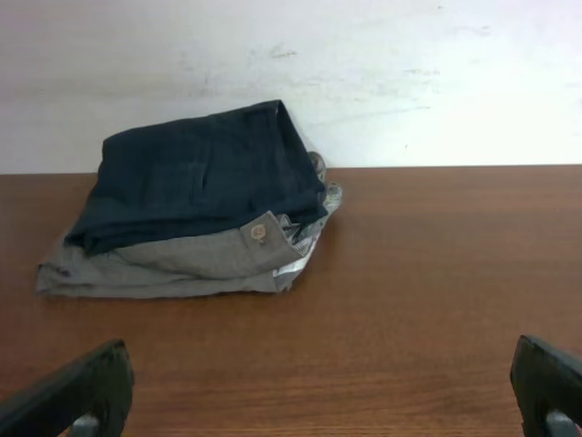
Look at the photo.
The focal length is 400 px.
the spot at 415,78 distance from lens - 54.9 centimetres
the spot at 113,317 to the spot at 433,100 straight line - 49.2 centimetres
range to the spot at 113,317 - 36.1 centimetres
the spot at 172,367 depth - 30.9 centimetres
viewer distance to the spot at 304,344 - 31.9 centimetres
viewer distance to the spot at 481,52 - 52.5 centimetres
